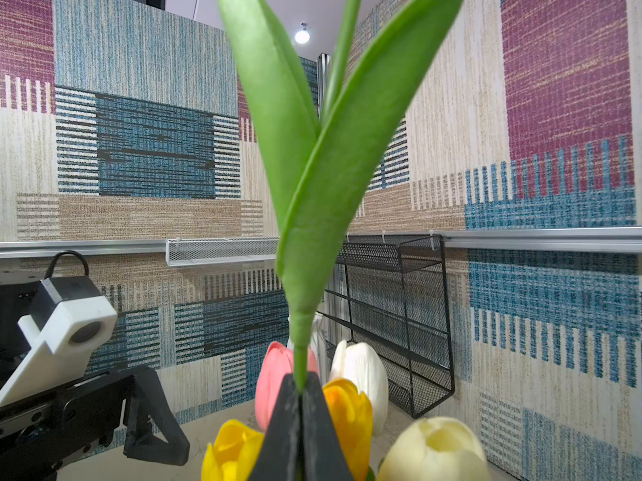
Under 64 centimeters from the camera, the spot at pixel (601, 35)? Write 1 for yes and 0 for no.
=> 1
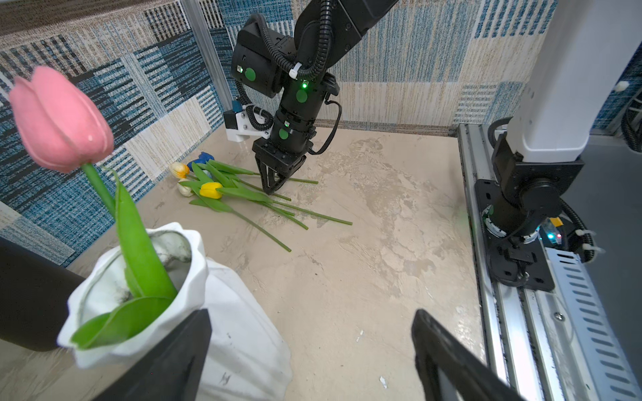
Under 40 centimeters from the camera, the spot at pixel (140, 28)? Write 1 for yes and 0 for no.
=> 0
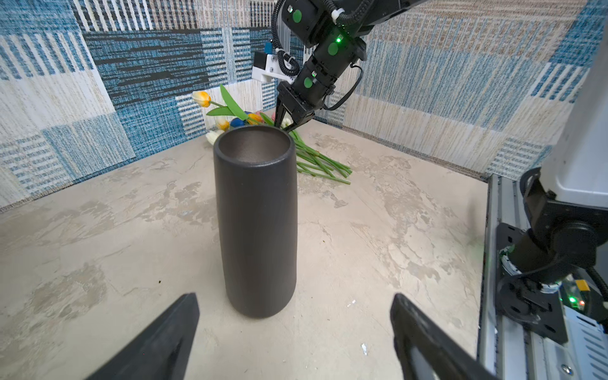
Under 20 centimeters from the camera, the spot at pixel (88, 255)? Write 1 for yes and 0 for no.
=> 0
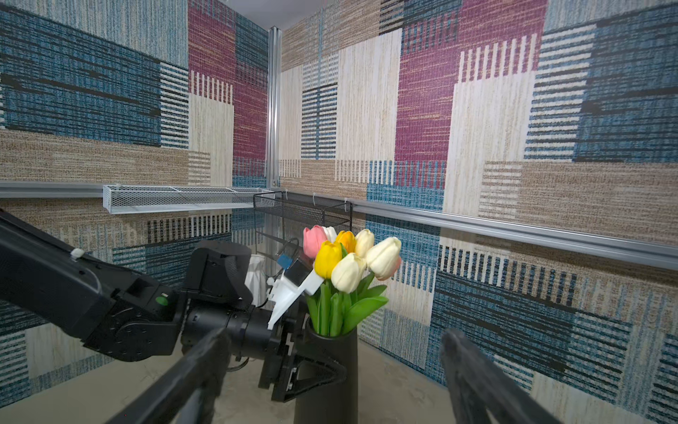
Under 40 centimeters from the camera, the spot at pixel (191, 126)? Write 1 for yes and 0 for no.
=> 0
